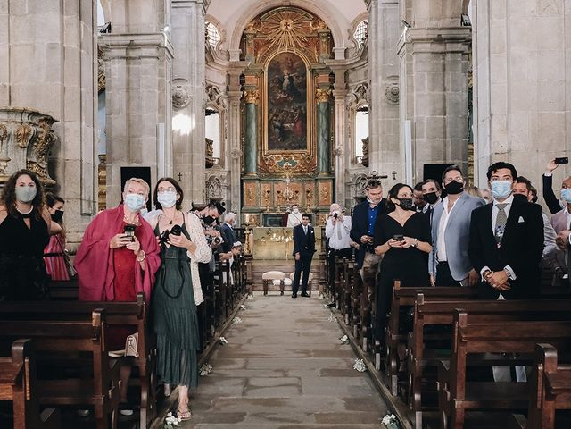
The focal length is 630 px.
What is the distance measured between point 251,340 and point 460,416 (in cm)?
494

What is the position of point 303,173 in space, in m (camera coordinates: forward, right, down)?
(26.94, 0.78, -1.73)

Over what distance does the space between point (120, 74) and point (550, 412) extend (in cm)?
1212

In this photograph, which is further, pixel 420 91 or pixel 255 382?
pixel 420 91

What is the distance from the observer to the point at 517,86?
295 inches

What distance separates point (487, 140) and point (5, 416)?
20.2 ft

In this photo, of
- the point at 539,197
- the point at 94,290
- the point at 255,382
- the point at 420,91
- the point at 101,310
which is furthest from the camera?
the point at 420,91

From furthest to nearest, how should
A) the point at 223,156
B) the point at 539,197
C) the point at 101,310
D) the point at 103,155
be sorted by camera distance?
the point at 223,156 > the point at 103,155 > the point at 539,197 > the point at 101,310

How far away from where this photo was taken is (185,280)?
4.55 meters

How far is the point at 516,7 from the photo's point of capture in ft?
24.6

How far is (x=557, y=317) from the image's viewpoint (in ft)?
13.0

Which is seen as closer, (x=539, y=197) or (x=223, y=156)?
(x=539, y=197)

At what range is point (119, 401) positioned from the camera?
12.4ft

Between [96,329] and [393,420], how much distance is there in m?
2.31

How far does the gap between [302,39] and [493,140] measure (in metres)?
20.7

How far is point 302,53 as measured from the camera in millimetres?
27094

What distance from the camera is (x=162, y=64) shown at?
1316 centimetres

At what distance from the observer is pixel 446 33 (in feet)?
40.3

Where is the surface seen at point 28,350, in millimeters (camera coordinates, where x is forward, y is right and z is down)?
(2375, -967, 511)

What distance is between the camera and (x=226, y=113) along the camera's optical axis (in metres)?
26.3

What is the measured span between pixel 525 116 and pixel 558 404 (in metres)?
5.83

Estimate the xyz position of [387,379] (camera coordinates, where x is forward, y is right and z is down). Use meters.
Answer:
(5.41, 0.87, 1.41)

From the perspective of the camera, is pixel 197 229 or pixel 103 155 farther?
pixel 103 155
